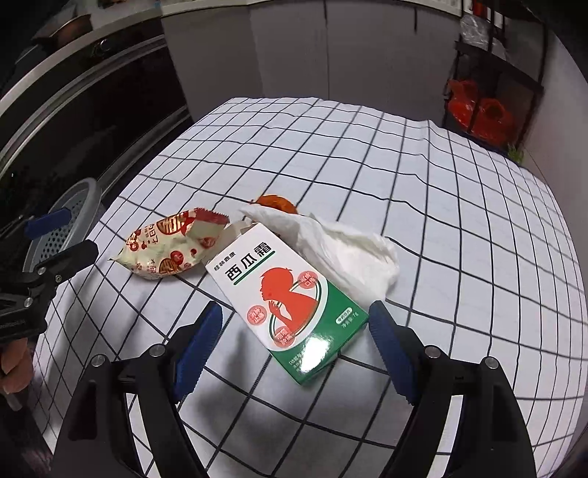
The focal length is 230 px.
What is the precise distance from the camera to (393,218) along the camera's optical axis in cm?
17.9

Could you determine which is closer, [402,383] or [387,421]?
[402,383]

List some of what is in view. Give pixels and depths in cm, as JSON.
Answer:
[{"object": "box", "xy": [290, 298], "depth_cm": 11.8}]

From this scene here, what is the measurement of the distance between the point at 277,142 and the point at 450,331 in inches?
10.71

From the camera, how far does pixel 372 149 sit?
23.9 centimetres

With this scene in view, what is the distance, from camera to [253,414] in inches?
4.33

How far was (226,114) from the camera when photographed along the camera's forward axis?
339 millimetres

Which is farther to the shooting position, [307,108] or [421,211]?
[307,108]

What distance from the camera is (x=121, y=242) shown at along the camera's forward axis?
0.199 metres

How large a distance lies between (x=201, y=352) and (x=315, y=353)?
5.4 centimetres

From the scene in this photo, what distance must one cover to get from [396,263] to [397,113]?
989mm

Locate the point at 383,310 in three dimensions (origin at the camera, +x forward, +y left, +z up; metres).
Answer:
(0.102, -0.043, -0.029)

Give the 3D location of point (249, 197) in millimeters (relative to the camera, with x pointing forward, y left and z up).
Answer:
(211, 44, 51)

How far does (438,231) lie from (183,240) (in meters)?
0.208

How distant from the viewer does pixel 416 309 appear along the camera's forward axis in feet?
0.450

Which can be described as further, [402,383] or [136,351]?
[136,351]

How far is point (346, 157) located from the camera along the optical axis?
232mm

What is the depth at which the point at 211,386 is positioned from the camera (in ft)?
0.397
